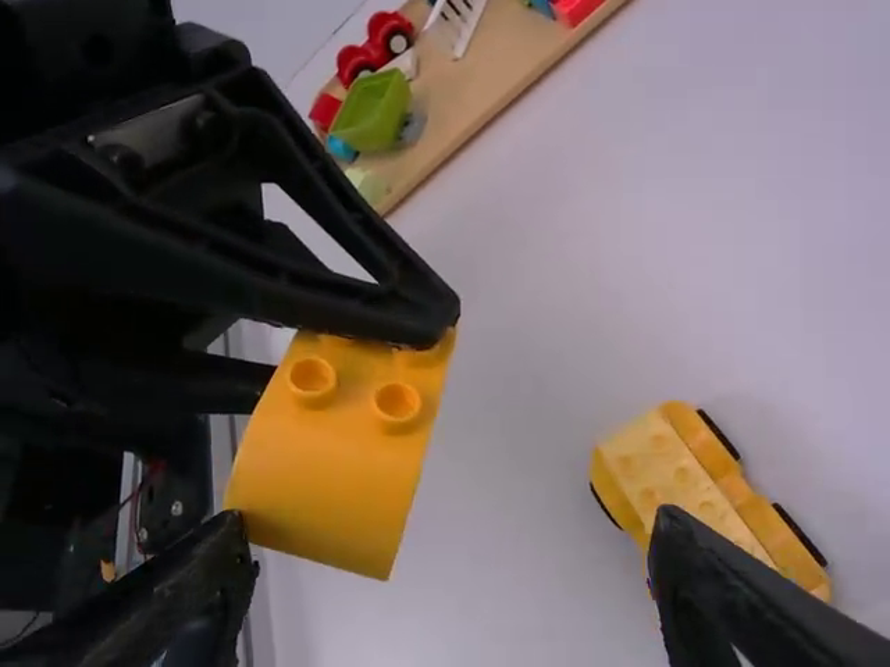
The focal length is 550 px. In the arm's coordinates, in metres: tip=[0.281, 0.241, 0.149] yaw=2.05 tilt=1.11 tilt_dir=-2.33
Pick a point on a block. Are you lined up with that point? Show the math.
Block: at (341, 438)
Going straight down, the gripper lands at: (698, 614)
Offset right in the picture ≈ -0.010 m
Offset up in the picture ≈ 0.015 m
Picture right, in the arm's axes = (cos(yaw), sin(yaw)) = (cos(2.05), sin(2.05)) = (-0.461, 0.887)
Picture up, in the arm's axes = (-sin(yaw), cos(yaw)) = (-0.887, -0.461)
Move = offset right * picture right + offset up * picture up = -0.010 * (-0.461, 0.887) + 0.015 * (-0.887, -0.461) = (-0.009, -0.016) m
New position = tip + move = (0.281, 0.241) + (-0.009, -0.016) = (0.272, 0.225) m
Length of the move = sqrt((-0.009)^2 + (-0.016)^2) = 0.018 m
Lined up (within 0.02 m)? 0.018 < 0.02, so yes
